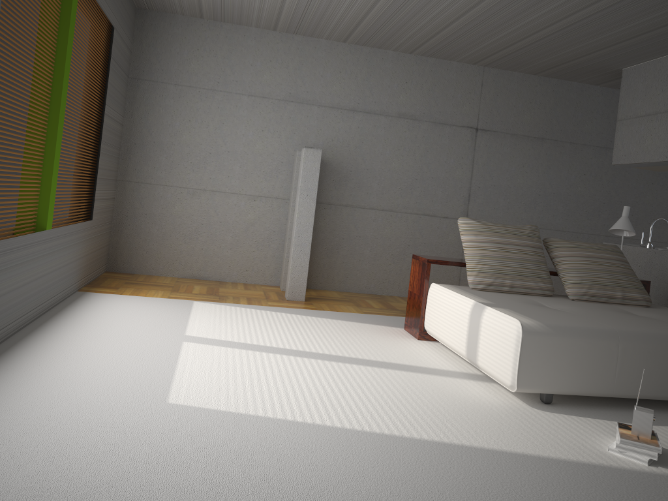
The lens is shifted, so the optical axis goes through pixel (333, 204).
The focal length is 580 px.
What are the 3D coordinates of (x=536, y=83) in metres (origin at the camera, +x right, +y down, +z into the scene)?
(2.75, -1.64, 7.82)

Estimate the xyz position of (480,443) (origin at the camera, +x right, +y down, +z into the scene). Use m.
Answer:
(0.73, 1.19, 2.87)

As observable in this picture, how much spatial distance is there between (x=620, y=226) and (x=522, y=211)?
2242mm

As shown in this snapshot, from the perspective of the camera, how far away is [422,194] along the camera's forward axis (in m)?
7.54

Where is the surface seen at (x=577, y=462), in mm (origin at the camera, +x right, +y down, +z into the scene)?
(1170, 1241, 2769)

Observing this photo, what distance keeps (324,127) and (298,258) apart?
1861 millimetres

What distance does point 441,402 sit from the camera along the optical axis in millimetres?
3427

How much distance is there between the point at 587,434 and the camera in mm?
3178

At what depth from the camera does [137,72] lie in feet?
22.4

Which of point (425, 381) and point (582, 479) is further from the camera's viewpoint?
point (425, 381)

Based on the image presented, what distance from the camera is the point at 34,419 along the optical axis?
2.55 m

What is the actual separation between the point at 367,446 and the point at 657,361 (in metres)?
2.15

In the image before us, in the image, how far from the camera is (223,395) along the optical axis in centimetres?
313

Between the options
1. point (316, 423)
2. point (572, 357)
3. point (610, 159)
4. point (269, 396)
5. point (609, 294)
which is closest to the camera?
point (316, 423)

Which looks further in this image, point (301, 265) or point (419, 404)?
point (301, 265)

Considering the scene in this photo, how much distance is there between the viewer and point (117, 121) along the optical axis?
6436 mm

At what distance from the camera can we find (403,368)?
4.09m

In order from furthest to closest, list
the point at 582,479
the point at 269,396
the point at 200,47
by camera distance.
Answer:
the point at 200,47 → the point at 269,396 → the point at 582,479

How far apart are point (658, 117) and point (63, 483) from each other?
21.5ft

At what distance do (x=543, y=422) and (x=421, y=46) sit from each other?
4950 millimetres

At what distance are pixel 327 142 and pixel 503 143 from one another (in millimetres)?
2410

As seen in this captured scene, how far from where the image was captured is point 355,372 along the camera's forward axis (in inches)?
151

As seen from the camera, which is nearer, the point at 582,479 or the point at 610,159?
the point at 582,479
